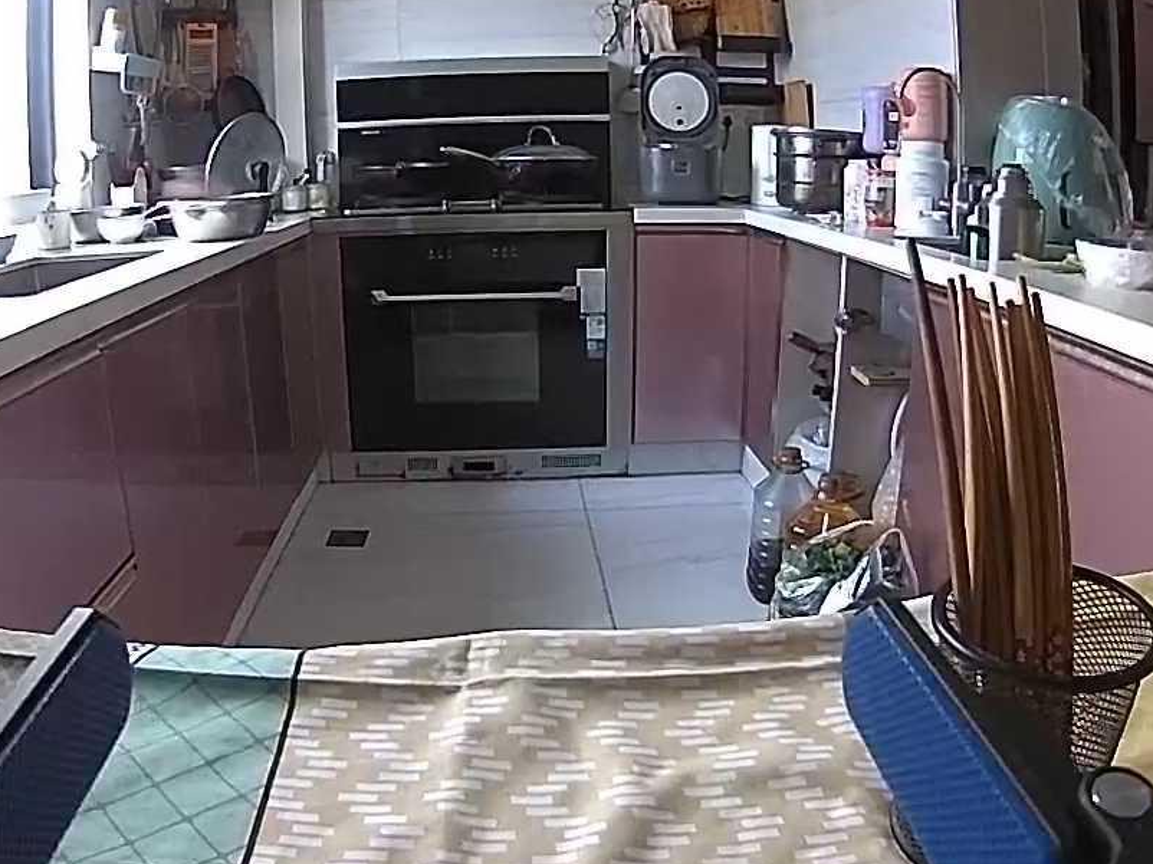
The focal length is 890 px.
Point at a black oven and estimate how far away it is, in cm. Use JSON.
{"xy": [486, 324], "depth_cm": 255.2}
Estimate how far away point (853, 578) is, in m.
1.367
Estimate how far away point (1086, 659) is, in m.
0.274
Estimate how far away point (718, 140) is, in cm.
279.6
